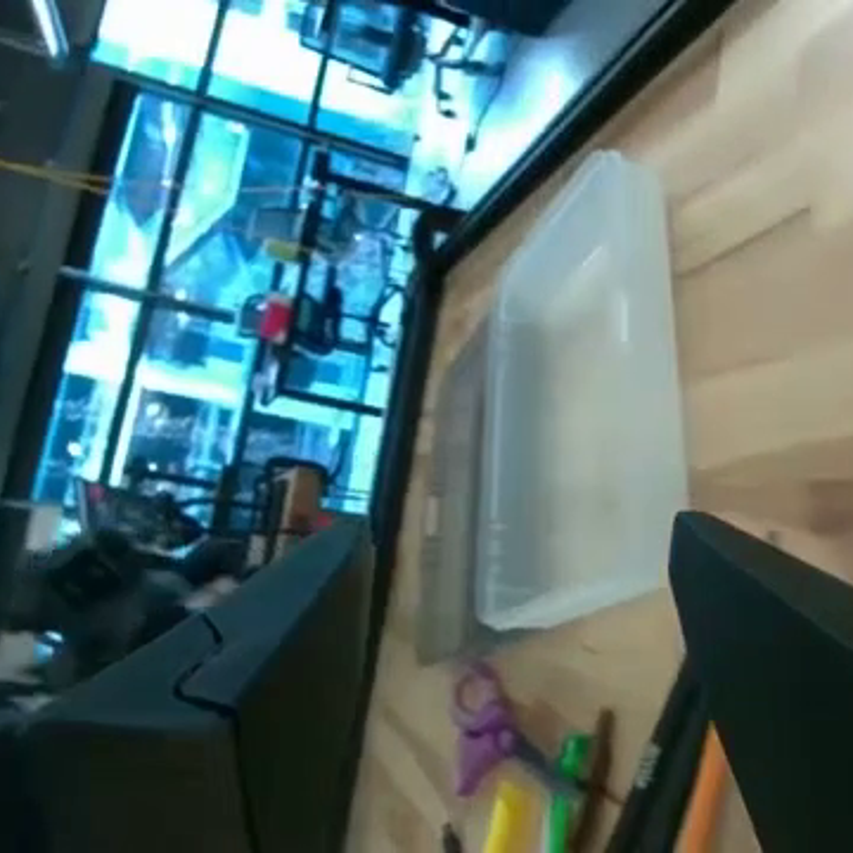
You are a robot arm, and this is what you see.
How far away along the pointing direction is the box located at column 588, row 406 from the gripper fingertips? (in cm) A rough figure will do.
29 cm.
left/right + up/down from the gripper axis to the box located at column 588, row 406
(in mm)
Right: 53 mm, down: 78 mm.
